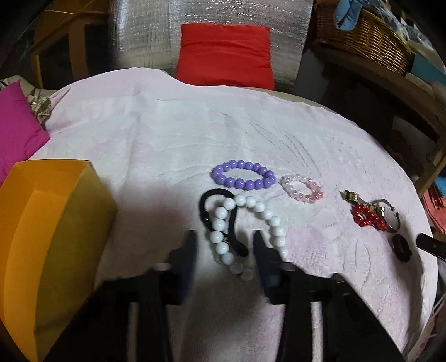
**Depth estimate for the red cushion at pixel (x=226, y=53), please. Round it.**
About 52 centimetres

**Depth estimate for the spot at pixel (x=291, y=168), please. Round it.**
About 20 centimetres

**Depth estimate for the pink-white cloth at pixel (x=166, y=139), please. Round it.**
About 22 centimetres

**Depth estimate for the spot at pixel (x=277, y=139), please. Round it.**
About 24 centimetres

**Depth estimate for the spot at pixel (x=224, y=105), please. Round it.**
About 32 centimetres

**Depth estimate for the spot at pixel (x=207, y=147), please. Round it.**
About 21 centimetres

